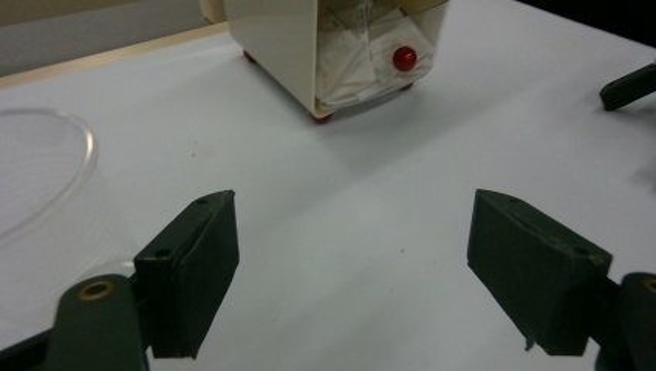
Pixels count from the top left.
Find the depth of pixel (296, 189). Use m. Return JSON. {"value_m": 0.229}
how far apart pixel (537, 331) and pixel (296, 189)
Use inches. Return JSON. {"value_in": 6.8}
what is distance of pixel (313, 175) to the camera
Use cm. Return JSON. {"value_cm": 23.8}
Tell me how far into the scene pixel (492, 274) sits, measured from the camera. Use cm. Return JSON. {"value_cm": 8.9}
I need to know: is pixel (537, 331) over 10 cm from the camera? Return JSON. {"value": false}
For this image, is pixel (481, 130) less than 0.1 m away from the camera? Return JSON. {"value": false}
